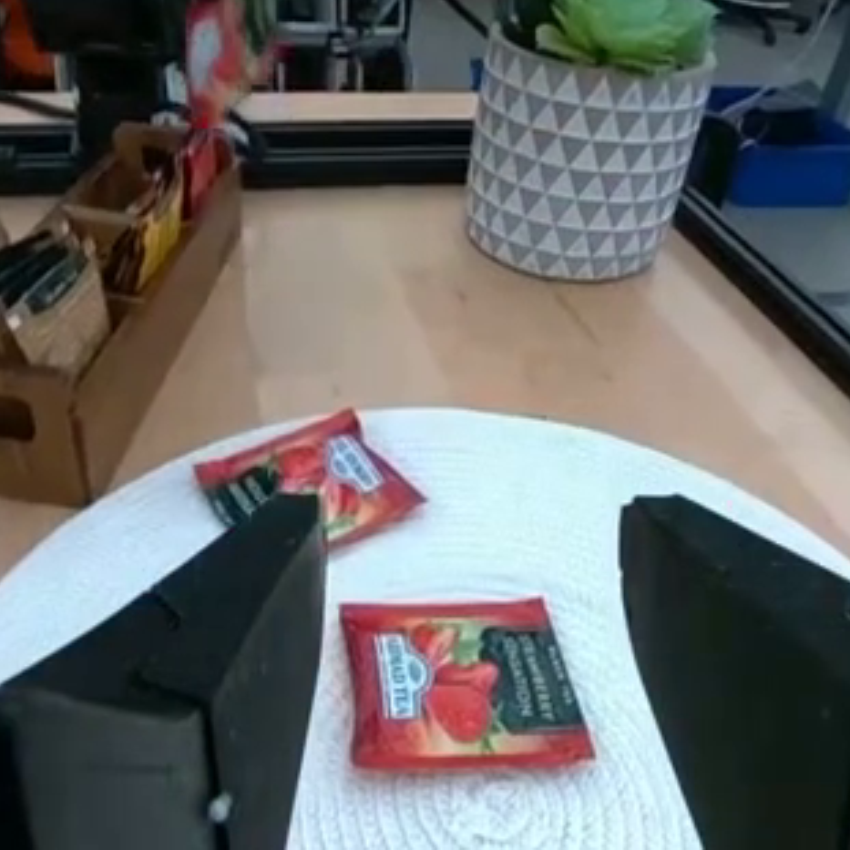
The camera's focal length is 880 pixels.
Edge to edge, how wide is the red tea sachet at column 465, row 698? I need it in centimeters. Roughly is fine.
Roughly 7 cm
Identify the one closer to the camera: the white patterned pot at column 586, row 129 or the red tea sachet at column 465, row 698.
The red tea sachet
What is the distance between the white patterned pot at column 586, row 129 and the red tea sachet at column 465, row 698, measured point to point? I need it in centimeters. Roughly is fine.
Roughly 31 cm
